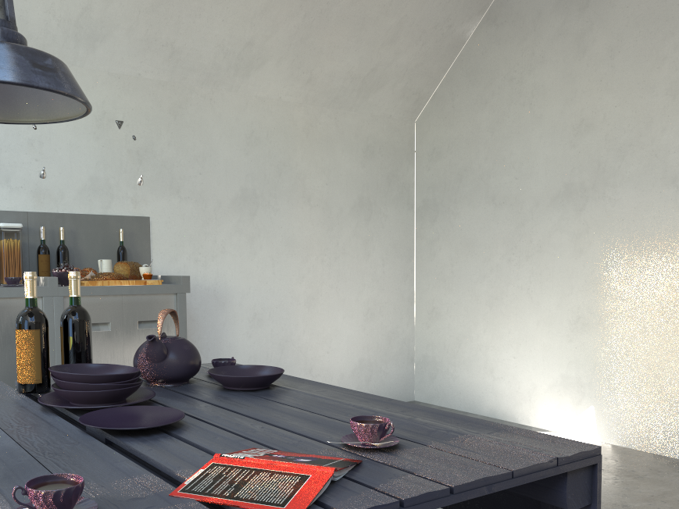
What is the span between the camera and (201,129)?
464cm

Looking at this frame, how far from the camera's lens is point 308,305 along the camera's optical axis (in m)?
5.17

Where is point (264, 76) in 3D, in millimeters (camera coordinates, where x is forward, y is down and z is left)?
(4835, -1232, 512)

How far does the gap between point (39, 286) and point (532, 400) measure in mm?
3426

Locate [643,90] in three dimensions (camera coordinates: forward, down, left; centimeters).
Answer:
(443, -98, -184)

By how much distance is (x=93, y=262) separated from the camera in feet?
13.5

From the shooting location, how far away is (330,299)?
5.32 m

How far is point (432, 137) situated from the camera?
5.76 m

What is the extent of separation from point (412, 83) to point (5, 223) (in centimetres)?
327

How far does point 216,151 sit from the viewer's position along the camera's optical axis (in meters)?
4.71

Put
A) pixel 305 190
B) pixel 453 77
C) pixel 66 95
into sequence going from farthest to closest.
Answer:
pixel 453 77 > pixel 305 190 > pixel 66 95

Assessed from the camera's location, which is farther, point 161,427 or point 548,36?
point 548,36

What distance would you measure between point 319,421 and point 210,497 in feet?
1.89

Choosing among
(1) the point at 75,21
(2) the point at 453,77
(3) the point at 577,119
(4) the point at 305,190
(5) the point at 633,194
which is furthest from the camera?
(2) the point at 453,77

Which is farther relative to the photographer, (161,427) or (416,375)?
(416,375)

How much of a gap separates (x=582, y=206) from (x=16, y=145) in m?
3.58

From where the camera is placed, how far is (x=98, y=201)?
417 centimetres

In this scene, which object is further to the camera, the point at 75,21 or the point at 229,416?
the point at 75,21

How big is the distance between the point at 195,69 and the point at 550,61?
2.40 m

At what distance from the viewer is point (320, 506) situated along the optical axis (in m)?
1.02

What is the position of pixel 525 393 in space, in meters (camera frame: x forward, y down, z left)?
(5.02, 1.01, -1.33)

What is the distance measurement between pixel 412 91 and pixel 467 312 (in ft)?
5.91

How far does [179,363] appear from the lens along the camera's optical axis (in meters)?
1.98
